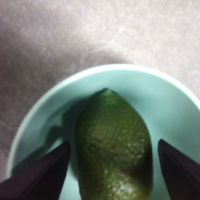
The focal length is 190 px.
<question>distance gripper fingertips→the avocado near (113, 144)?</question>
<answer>Approx. 0.022 metres.</answer>
